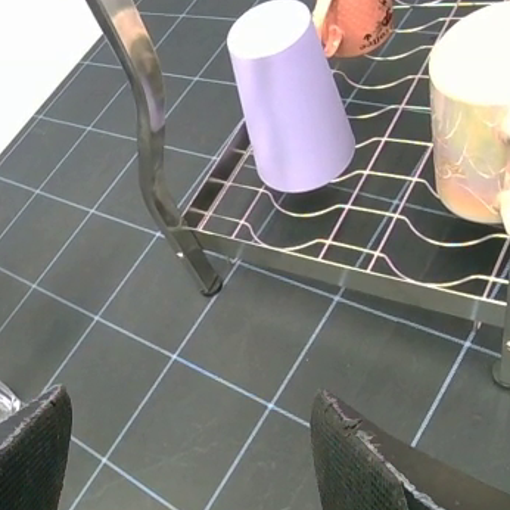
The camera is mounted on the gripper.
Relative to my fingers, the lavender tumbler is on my right.
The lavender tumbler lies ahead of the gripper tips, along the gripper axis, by thirty-two centimetres.
